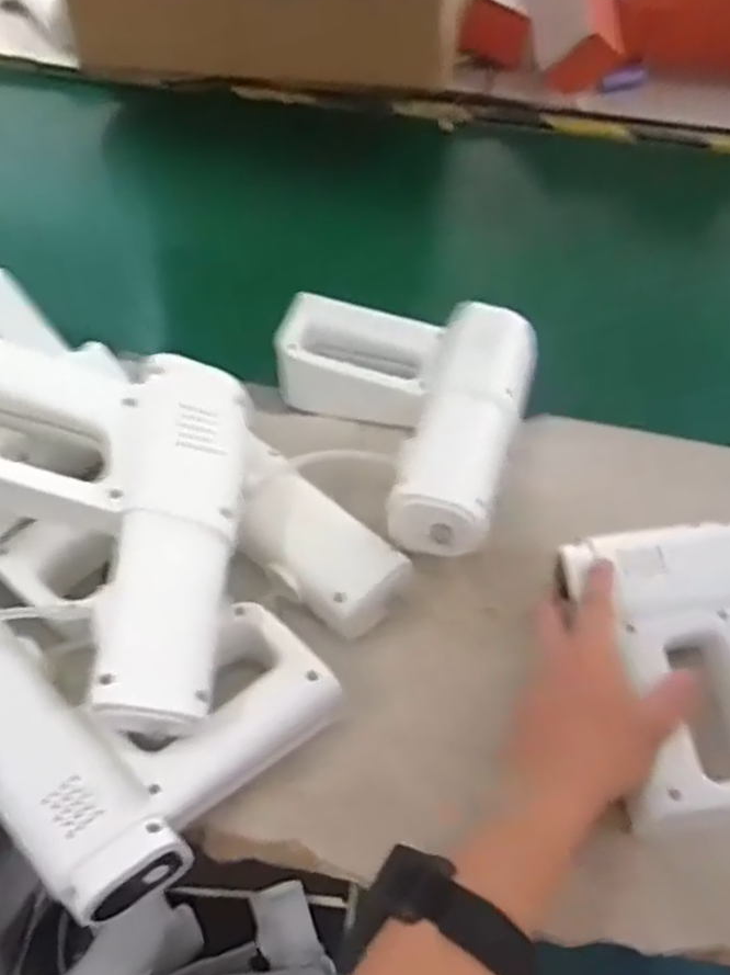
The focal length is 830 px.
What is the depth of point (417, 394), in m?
0.551
